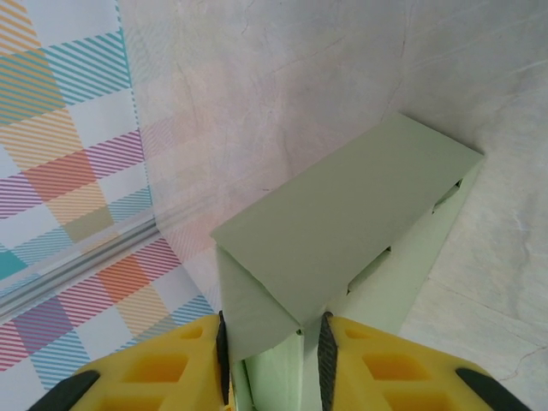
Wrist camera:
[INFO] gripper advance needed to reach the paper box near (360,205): 3.0 cm.
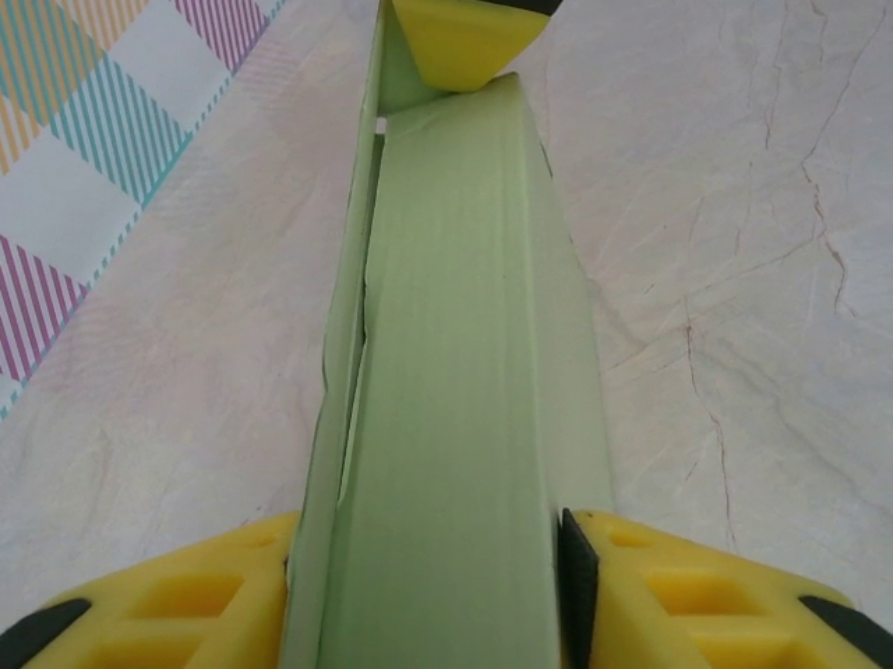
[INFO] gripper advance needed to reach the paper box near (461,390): 1.2 cm.
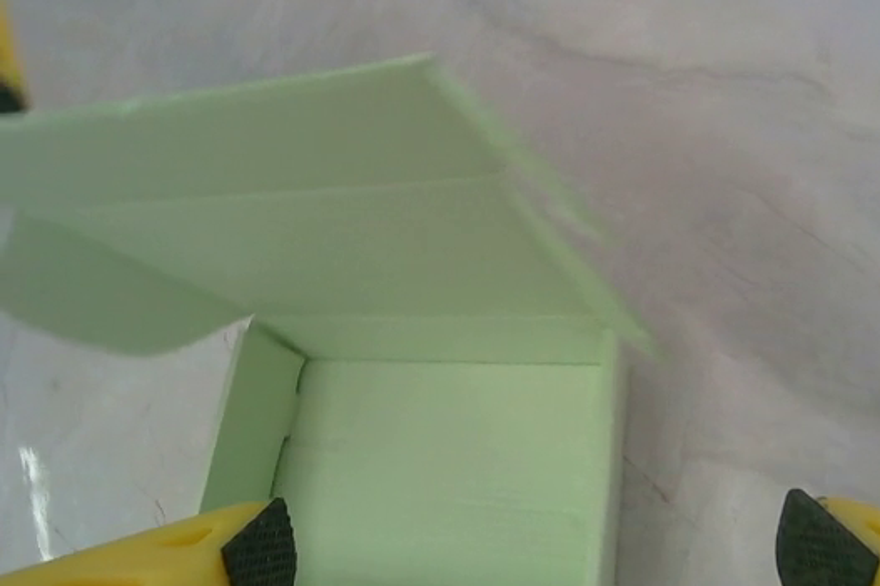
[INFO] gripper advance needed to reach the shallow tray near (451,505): 12.1 cm.
